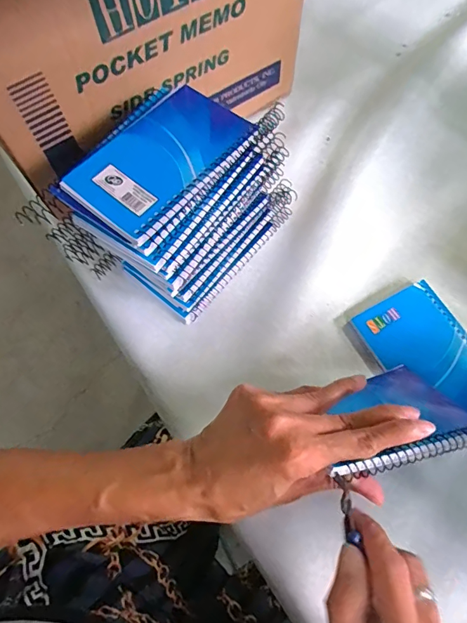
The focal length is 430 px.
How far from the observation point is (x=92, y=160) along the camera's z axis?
1.051ft

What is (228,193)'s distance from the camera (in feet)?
1.133

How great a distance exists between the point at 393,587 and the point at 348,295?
0.802 ft

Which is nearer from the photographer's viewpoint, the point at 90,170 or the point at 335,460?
the point at 335,460

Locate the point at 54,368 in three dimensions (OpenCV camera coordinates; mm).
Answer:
(-540, 172, 1303)

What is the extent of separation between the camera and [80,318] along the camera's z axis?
134.8cm

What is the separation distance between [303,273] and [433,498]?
0.214 m

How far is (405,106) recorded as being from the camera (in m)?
0.491

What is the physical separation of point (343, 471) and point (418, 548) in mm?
135

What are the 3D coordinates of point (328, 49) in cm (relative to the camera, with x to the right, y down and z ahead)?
(11.8, -32.7, 53.8)

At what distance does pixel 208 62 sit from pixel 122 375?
100.0 centimetres

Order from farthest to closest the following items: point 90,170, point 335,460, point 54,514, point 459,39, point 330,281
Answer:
point 459,39
point 330,281
point 90,170
point 54,514
point 335,460

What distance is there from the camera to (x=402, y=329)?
0.379 meters

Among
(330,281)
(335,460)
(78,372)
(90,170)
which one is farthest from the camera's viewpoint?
(78,372)

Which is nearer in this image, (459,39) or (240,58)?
(240,58)

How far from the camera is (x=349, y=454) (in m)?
0.250

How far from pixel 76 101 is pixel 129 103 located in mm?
49

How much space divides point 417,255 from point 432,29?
343 mm

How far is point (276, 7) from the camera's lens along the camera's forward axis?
0.399 metres

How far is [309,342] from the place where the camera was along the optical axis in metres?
0.387

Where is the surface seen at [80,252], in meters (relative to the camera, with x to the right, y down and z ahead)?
(-0.134, -0.052, 0.380)

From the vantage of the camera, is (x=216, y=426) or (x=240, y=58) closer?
(x=216, y=426)

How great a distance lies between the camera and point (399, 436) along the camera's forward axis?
0.253 meters
